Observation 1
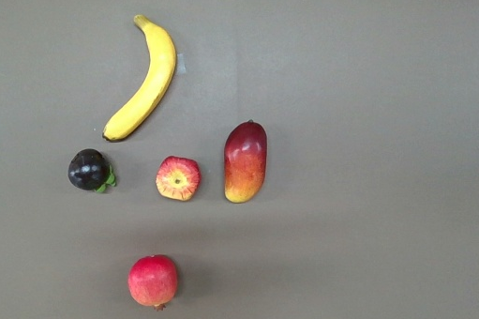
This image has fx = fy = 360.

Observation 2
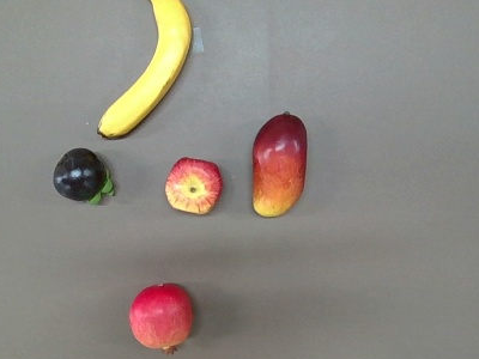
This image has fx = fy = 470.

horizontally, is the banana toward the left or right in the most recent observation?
left
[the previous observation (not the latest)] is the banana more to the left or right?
left
